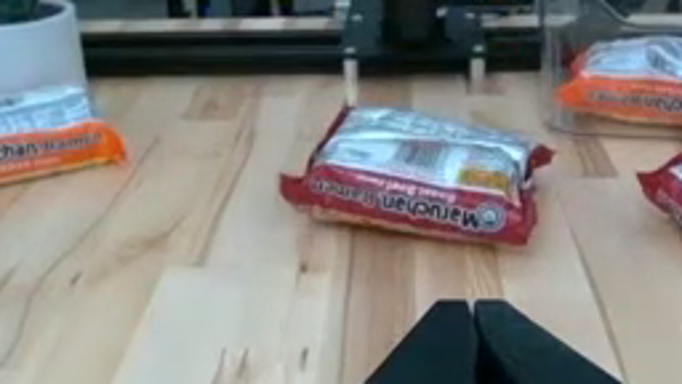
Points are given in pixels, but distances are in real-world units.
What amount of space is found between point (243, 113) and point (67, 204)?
181 mm

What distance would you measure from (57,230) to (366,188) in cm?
18.9

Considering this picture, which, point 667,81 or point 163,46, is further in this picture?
point 163,46

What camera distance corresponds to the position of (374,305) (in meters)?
0.442

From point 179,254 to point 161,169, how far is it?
0.121 metres

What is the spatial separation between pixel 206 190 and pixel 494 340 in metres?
0.488

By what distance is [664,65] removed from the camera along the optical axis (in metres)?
0.618

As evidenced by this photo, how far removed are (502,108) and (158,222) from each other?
0.982 ft

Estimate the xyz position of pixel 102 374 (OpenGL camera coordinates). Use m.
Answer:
(-0.108, -0.083, -0.400)

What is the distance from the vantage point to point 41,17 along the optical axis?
0.714m

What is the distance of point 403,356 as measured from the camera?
0.285 ft

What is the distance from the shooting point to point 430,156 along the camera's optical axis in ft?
1.700

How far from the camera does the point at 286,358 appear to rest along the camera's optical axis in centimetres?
40.4

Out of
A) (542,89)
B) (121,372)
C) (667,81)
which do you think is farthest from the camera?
(542,89)

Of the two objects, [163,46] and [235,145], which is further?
[163,46]

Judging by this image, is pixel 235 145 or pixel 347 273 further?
pixel 235 145

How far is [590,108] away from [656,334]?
0.268m

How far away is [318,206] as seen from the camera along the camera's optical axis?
1.673 feet

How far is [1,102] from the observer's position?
61.9cm

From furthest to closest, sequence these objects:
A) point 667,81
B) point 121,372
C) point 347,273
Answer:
point 667,81, point 347,273, point 121,372

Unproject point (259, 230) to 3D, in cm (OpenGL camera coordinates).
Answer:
(-4.8, -2.3, -51.9)

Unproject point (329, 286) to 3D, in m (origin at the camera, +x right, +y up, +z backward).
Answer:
(-0.006, -0.050, -0.460)

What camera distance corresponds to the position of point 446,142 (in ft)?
1.748
